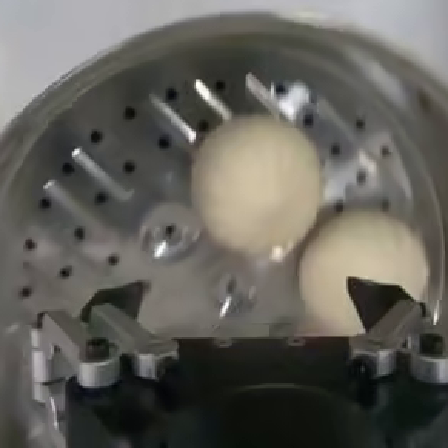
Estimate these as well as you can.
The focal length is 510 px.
For the cream-white round steamed bun at (x=256, y=163), the width is 6.8 centimetres.
The estimated depth of the cream-white round steamed bun at (x=256, y=163) from the camera is 25.2 centimetres.
